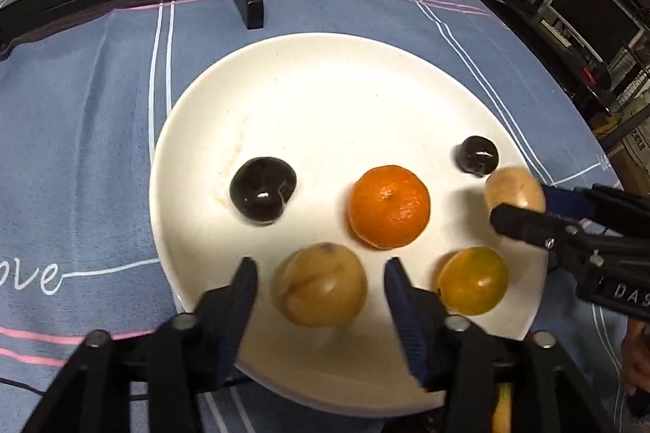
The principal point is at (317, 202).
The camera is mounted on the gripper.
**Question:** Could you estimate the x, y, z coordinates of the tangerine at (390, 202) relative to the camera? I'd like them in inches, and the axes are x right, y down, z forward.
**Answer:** [1.4, 0.4, 6.0]

